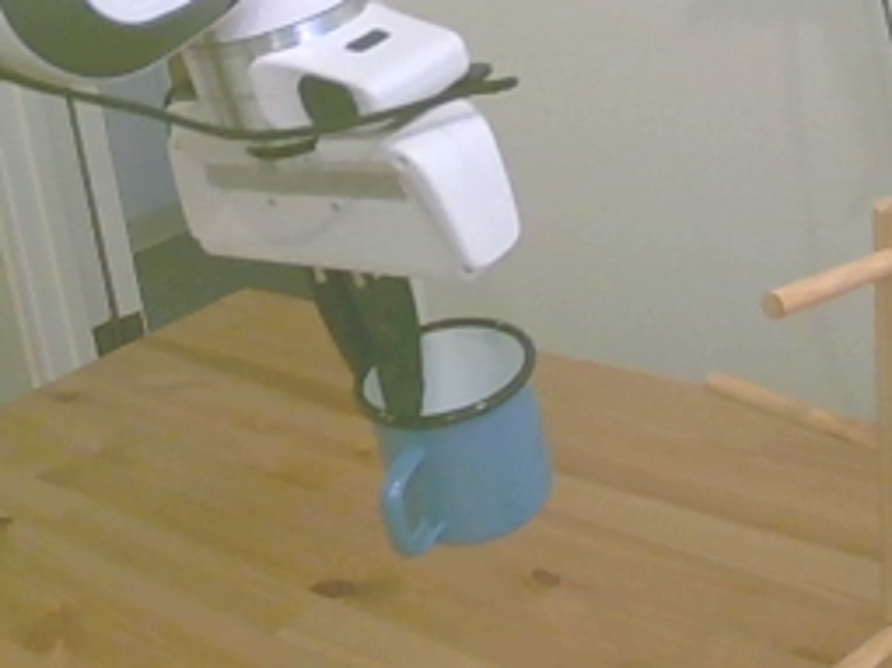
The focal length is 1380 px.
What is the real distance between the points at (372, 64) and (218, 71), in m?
0.075
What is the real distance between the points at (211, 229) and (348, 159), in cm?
12.7
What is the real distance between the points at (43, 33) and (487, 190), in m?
0.193
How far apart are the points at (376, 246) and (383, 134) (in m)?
0.070
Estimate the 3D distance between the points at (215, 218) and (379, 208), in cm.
12.8
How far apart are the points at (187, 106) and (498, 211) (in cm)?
19.7
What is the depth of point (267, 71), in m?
0.590
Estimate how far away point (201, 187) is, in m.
0.700
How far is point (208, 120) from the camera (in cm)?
67.3
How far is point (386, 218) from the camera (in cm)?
61.1
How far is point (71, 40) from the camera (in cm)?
52.0
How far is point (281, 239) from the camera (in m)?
0.671
